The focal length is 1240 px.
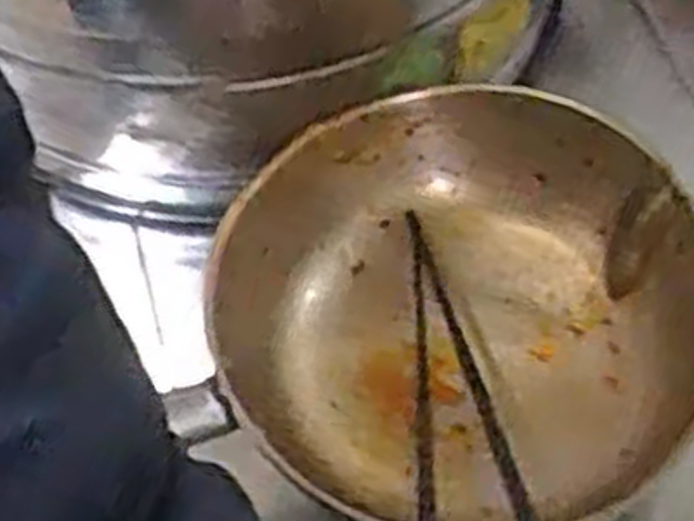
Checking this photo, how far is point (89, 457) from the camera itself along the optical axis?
35.4 centimetres

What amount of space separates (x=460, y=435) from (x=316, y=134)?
16.4cm

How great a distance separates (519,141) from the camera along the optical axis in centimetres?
62.1

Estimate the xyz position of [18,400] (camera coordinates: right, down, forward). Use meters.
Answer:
(-0.089, 0.038, 0.346)

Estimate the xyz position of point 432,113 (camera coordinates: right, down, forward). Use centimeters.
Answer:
(4.3, -7.3, 62.1)

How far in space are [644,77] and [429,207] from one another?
0.15 meters

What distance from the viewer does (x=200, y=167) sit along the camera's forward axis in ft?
2.12

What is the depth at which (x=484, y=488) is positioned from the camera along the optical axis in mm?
569

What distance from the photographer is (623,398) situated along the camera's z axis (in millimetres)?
572

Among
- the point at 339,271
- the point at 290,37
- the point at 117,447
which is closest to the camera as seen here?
the point at 117,447

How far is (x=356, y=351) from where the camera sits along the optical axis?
0.62 m

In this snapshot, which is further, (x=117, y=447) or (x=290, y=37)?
(x=290, y=37)

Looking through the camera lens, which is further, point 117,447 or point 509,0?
point 509,0

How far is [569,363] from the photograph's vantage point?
23.84 inches

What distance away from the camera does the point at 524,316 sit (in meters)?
0.62

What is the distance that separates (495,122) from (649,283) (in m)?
0.11

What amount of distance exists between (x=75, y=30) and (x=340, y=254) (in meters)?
0.17

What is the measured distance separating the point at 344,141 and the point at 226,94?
0.06 m

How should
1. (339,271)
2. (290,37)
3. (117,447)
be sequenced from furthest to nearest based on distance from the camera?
(339,271) > (290,37) > (117,447)

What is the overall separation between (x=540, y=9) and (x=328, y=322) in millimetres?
210

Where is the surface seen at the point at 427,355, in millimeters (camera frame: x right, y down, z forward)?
(40, 47, 615)

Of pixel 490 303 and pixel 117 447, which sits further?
pixel 490 303

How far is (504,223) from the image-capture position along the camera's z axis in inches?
24.56
